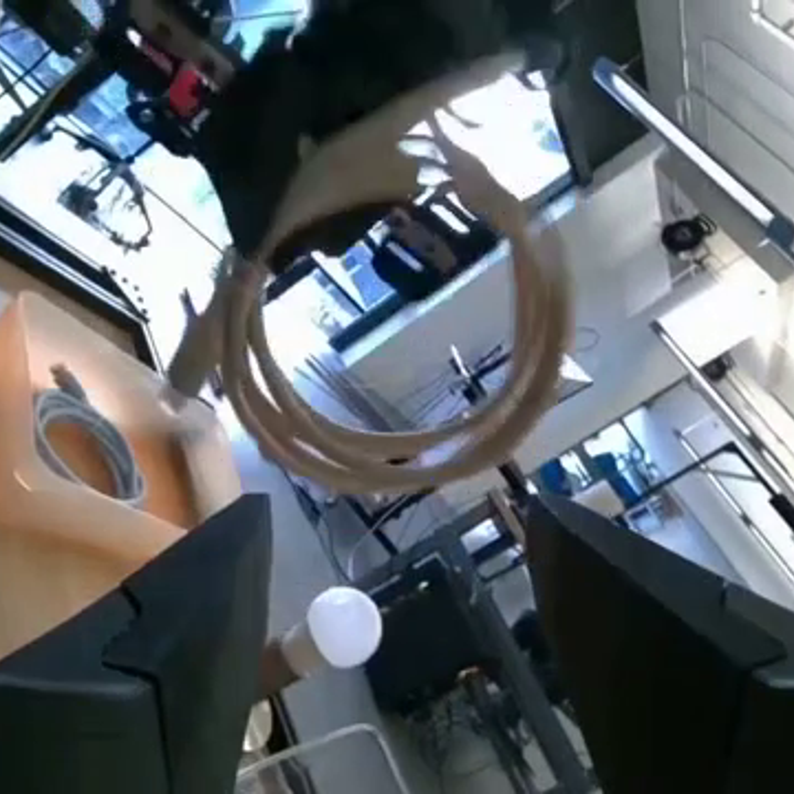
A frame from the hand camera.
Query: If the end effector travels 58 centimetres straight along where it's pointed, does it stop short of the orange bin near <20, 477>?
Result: no
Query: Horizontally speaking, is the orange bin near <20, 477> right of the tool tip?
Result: no
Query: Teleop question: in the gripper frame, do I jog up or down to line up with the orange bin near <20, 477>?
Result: down
